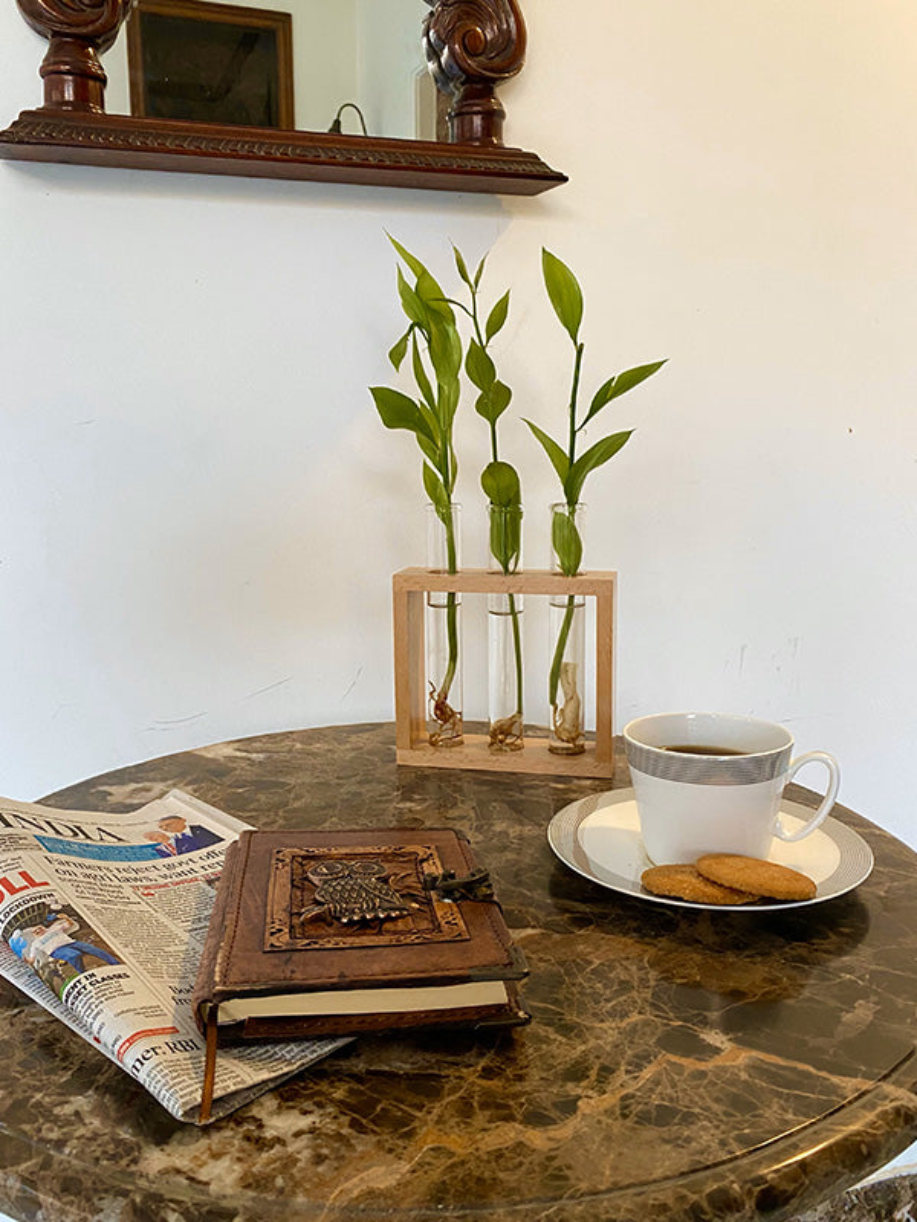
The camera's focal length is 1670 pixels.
> The green plant cutting at (x=430, y=439) to the cookie at (x=755, y=876), how far (m)?
0.37 metres
> For the white teacup at (x=716, y=784), is its width over 0.11 metres?
no
> Please tell me whether the cream colored wood stand at (x=479, y=743) or the white teacup at (x=716, y=784) is farther from the camera.
the cream colored wood stand
> Would a 0.08 metres slot accommodate the cream colored wood stand at (x=479, y=743) widthwise?
no
> How long is the cookie at (x=755, y=876) physically (m)?
0.06 metres
> Give the 3D distance separating the journal cover at (x=353, y=935) and the white teacup at (x=716, y=784). [m]
0.20 metres
